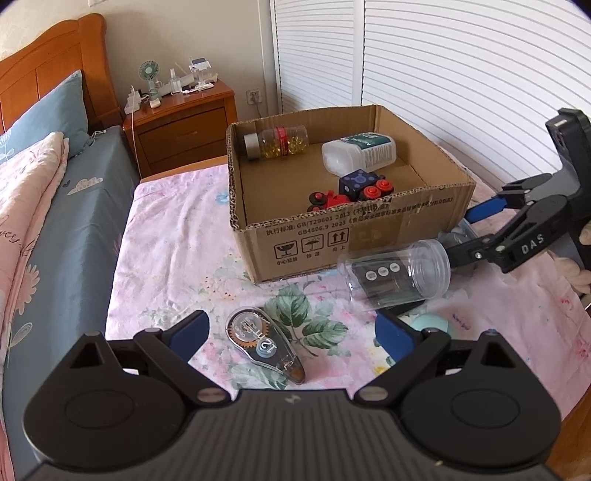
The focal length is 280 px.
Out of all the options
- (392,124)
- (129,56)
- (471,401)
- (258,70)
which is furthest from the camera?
(258,70)

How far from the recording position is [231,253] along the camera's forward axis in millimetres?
304

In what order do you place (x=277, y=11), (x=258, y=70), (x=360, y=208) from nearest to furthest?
(x=360, y=208), (x=277, y=11), (x=258, y=70)

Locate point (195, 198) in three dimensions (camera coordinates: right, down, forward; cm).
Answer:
(-14.0, -7.3, 37.7)

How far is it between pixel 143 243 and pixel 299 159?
25.3 centimetres

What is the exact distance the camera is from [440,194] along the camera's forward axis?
237mm

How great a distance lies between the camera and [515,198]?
21.3 cm

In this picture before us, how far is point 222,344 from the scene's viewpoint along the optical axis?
0.232 meters

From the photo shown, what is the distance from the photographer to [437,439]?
4.0 centimetres

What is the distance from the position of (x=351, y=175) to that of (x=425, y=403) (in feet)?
0.944

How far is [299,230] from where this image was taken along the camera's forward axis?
22.8cm

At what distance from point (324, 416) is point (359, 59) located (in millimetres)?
890

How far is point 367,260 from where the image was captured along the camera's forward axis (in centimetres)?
21.3

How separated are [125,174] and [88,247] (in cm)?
49.9

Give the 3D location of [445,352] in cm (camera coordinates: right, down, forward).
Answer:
(5.0, 3.4, 7.6)

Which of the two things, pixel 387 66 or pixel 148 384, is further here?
pixel 387 66

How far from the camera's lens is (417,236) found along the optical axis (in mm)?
275

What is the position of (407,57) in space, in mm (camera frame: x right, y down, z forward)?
(285, -471, 514)

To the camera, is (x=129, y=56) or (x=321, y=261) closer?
(x=321, y=261)

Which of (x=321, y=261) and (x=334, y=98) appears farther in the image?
(x=334, y=98)

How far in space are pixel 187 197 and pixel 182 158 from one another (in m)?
0.836

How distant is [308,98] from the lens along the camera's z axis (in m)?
1.129

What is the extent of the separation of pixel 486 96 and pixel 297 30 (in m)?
0.932
